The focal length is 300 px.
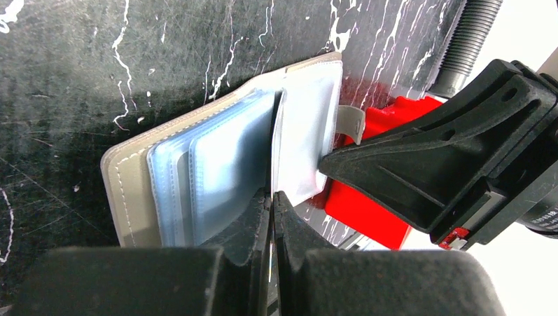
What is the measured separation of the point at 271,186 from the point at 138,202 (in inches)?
2.70

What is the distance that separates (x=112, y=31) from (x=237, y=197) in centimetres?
7.8

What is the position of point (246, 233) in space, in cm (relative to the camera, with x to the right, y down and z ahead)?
(-1.0, 2.2, 9.0)

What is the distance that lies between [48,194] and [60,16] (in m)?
0.050

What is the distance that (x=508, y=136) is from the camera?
149mm

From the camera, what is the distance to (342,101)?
23.5 centimetres

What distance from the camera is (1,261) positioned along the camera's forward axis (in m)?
0.085

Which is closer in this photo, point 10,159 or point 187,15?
point 10,159

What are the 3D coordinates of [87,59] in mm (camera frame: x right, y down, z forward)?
(-53, -27, 82)

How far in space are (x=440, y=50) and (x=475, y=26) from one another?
5.3cm

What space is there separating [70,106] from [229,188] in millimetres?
64

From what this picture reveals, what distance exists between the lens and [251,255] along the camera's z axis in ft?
0.235

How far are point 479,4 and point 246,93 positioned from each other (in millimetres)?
464

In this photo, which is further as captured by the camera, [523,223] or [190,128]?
[523,223]

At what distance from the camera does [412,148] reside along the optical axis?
0.177 m

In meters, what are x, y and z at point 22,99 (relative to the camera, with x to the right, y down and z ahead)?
(-0.064, -0.014, 0.074)

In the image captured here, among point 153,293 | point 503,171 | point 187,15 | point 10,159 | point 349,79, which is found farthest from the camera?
point 349,79

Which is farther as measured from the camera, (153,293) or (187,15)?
(187,15)

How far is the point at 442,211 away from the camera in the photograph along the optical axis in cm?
18.1

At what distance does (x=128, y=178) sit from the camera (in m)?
0.092

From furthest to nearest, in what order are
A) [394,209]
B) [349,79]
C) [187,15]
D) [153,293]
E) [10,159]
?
[349,79], [394,209], [187,15], [10,159], [153,293]

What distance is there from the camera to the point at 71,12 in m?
0.075

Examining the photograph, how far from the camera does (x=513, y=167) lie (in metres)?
0.159
